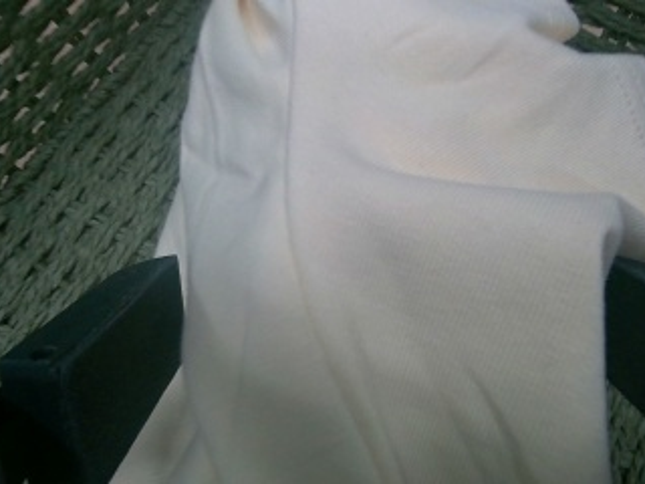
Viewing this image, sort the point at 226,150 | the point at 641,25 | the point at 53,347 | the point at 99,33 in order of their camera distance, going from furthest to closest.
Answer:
the point at 99,33, the point at 641,25, the point at 226,150, the point at 53,347

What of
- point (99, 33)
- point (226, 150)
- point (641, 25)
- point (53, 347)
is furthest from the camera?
point (99, 33)

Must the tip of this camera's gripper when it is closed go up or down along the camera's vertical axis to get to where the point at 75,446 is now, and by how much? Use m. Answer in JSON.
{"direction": "down", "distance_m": 0.021}

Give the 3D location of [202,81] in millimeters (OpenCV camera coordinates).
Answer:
(-26, -35, 97)

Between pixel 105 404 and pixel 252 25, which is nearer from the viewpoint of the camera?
pixel 105 404

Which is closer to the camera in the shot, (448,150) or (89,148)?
(448,150)

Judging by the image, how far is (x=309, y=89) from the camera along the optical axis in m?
0.07

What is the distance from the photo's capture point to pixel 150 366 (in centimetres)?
7.8

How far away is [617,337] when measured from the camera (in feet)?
0.25

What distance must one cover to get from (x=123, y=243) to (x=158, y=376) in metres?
0.09

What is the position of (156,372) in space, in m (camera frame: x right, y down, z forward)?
(-0.030, 0.023, 0.080)

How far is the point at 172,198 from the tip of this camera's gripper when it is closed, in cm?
9.1

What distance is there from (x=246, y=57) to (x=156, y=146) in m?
0.10

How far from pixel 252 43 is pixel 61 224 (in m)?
0.12

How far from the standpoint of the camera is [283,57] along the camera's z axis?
0.08 metres

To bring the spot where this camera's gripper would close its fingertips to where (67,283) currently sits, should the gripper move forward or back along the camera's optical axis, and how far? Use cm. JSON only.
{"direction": "forward", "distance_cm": 4.7}

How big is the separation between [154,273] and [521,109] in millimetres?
70

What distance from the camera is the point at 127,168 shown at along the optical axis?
171mm

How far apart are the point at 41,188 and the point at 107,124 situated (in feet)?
0.12

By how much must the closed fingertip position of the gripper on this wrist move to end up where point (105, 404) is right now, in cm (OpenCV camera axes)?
(-4.7, 1.8, -4.5)

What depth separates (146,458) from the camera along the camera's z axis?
119 millimetres

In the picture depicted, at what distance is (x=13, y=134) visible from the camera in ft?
0.54

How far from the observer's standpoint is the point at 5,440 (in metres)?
0.06

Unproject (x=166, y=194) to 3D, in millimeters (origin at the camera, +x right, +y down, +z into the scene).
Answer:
(-58, -18, 167)

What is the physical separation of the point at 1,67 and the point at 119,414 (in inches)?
5.23

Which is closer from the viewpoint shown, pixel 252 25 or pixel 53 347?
pixel 53 347

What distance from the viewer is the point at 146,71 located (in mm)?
187
